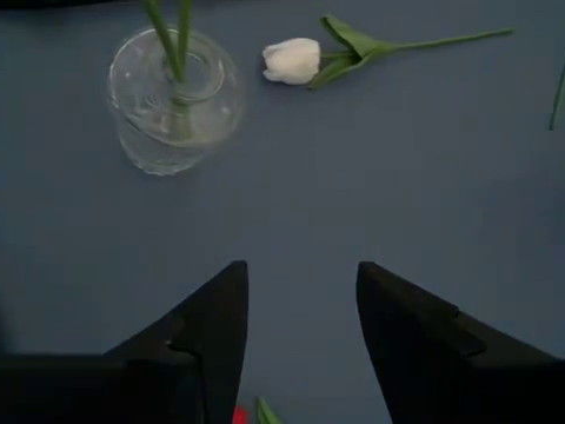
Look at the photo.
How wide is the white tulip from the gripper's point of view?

Maybe 4.3 centimeters.

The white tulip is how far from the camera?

The camera is 28.7 centimeters from the white tulip.

